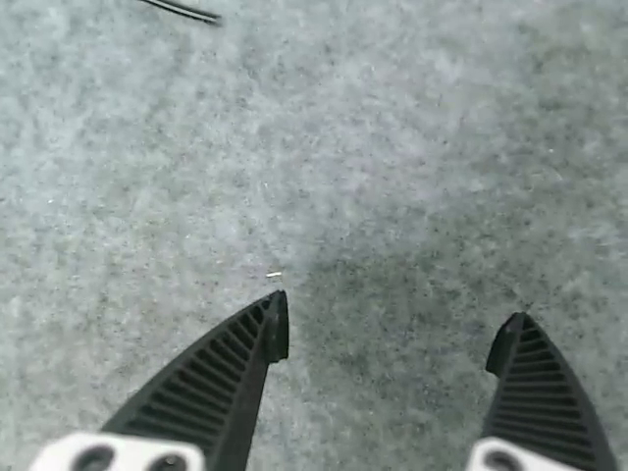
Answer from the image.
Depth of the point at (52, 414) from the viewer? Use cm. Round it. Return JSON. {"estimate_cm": 14}
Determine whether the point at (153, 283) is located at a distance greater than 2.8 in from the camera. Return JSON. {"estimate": true}
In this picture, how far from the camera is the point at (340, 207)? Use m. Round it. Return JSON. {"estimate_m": 0.14}
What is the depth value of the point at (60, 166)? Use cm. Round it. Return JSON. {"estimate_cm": 15}
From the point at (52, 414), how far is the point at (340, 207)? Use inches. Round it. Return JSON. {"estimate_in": 4}
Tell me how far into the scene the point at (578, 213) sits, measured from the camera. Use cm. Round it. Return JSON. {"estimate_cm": 13}
